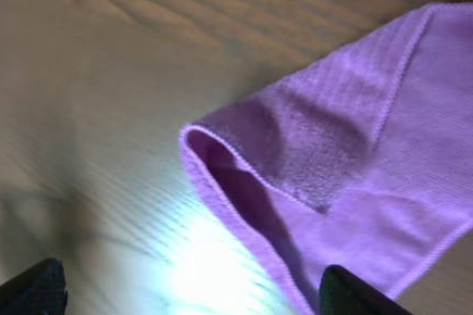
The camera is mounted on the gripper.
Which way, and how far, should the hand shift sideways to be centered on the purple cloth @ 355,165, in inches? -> 4.0 inches right, more or less.
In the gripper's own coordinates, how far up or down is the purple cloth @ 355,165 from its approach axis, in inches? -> Shift 1.0 inches down.
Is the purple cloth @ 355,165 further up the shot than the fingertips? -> Yes.
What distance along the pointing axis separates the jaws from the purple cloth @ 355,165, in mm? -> Estimated 130 millimetres.
